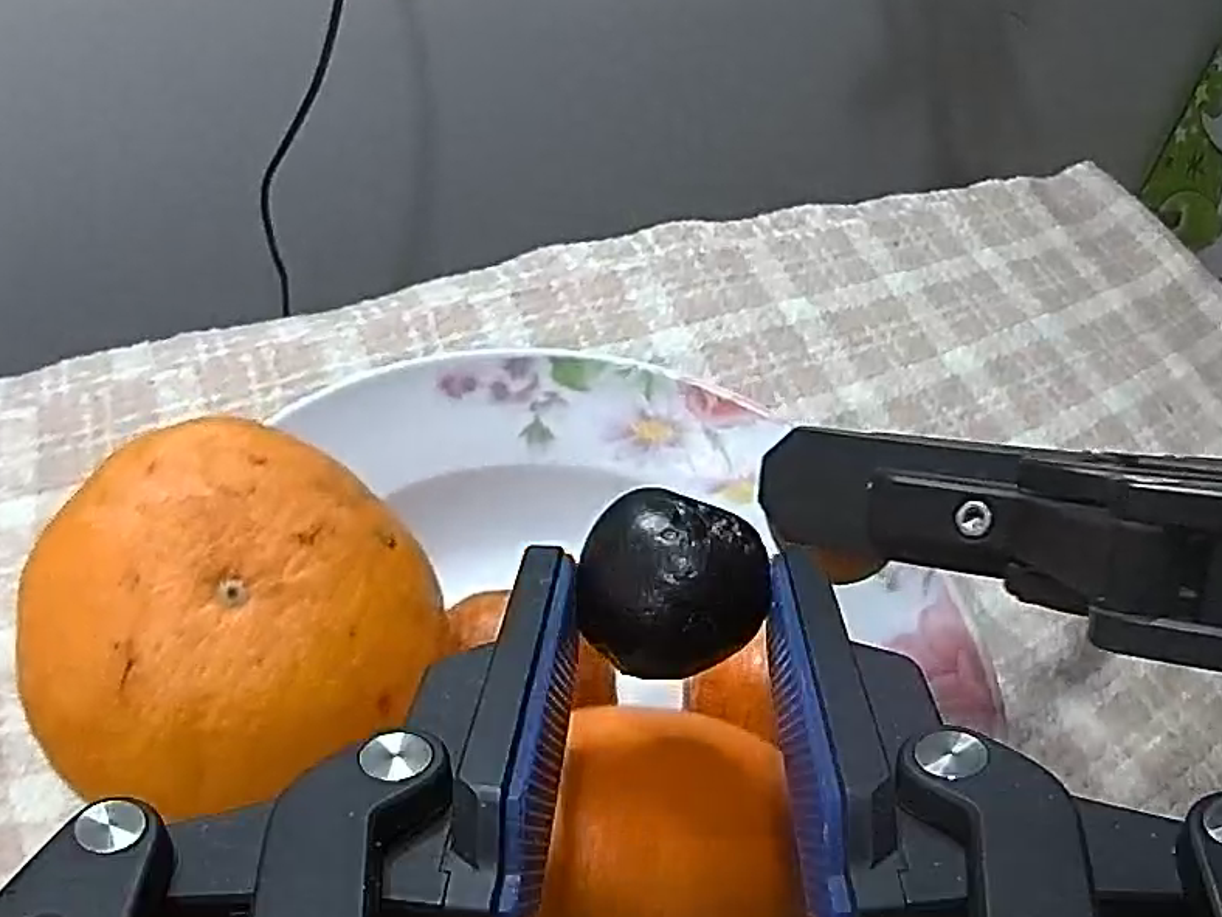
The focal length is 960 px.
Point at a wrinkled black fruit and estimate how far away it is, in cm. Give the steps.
Location: (670, 570)
Edge pixels: (577, 582), (769, 582)
Span in pixels = 769 - 577 = 192 px
True span ≈ 2.4 cm
Depth = focal length * true span / span in pixels = 960 * 2.4 / 192 = 12.0 cm
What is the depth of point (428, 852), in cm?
7.1
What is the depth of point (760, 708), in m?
0.165
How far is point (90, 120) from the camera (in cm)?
33.3
